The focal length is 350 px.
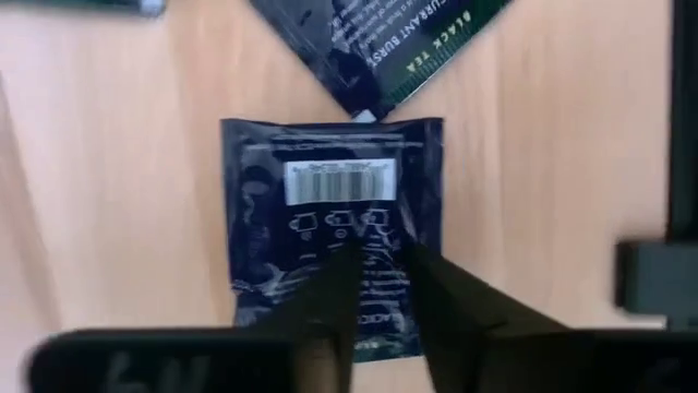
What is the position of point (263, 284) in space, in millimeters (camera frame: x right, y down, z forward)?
(-23, 22, 91)

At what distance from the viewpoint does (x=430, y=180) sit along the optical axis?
91 millimetres

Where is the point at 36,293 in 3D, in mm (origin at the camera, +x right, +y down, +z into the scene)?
(-83, 25, 92)

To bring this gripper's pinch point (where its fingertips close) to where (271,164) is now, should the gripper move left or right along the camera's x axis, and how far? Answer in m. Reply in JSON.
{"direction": "left", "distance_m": 0.030}

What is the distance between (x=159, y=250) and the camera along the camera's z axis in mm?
88

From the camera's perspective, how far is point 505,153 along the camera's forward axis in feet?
0.309

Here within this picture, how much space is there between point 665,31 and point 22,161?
166 millimetres

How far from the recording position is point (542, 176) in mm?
96

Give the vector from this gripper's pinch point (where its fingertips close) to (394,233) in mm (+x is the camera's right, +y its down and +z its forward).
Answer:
(1, -10, -18)

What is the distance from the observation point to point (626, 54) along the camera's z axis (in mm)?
91

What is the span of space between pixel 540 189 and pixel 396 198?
41 millimetres

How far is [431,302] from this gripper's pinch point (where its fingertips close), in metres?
0.029

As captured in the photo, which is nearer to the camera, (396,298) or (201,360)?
(201,360)

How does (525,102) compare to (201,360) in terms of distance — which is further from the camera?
(525,102)

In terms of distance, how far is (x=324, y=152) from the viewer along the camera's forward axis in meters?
0.086

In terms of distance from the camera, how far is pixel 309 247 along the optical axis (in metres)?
0.090

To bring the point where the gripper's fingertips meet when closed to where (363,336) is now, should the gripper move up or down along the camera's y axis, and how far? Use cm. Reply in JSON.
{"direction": "down", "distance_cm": 1.8}

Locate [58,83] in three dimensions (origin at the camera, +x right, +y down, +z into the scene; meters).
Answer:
(-0.070, -0.028, 0.084)

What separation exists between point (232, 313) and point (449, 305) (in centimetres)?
5.7

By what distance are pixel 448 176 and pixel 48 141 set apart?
0.100m

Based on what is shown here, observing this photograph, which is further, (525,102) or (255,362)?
(525,102)

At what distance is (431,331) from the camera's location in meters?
0.083

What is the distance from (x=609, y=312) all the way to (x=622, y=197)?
0.117 feet

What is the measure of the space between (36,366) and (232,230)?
0.054 metres

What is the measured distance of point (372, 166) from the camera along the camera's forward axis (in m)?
0.088
